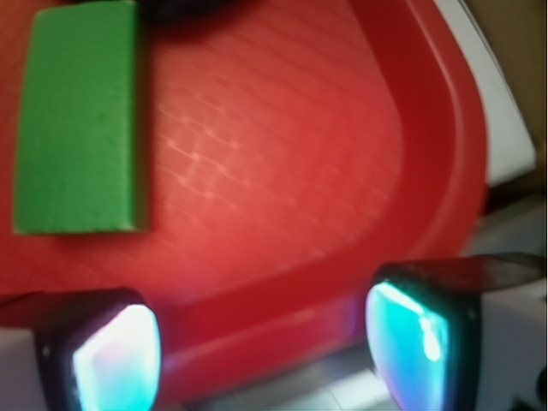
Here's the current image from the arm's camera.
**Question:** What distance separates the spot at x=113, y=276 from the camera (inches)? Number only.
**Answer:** 3.9

